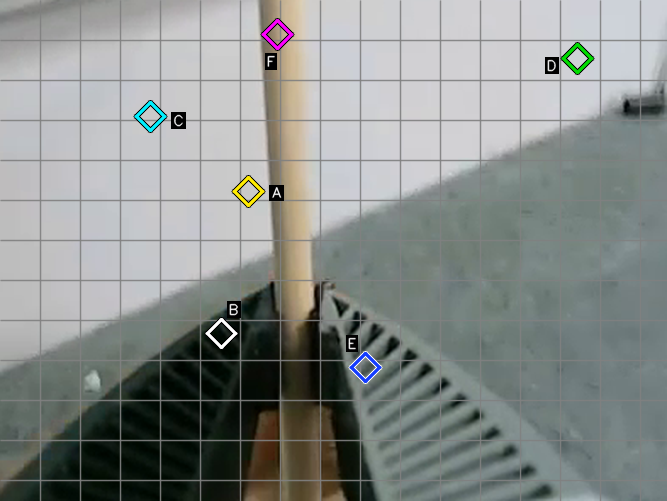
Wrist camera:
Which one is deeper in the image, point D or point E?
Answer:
point D
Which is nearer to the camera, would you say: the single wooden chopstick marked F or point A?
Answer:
the single wooden chopstick marked F
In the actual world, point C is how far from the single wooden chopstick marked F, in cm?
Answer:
38.2 centimeters
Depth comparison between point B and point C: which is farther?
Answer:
point C
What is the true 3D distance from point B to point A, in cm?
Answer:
43.0 centimeters
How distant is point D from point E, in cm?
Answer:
60.3 centimeters
